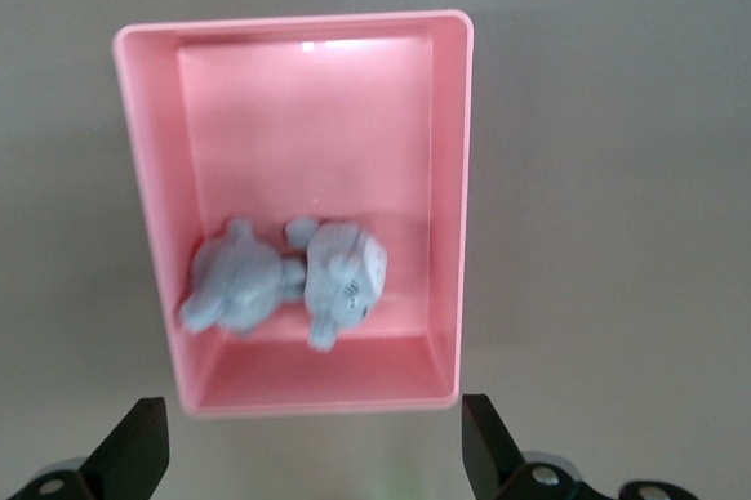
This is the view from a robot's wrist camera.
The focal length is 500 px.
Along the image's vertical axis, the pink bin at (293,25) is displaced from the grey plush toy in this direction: up.
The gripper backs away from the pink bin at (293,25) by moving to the right.
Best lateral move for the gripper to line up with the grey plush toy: left.
